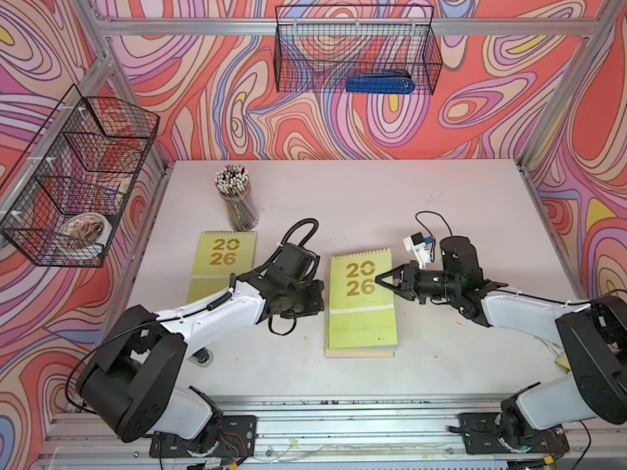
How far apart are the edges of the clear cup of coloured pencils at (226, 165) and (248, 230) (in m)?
0.19
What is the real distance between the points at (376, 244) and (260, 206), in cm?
36.3
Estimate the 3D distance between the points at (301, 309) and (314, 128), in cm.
59.6
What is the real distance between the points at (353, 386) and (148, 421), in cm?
47.5
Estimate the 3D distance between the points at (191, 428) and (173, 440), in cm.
18.2
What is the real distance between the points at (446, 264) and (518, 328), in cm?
17.8
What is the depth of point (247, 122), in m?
1.15
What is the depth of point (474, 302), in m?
0.68
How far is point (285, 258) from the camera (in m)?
0.70
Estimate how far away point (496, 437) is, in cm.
74.3
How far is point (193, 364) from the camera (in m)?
0.84
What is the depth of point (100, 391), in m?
0.44
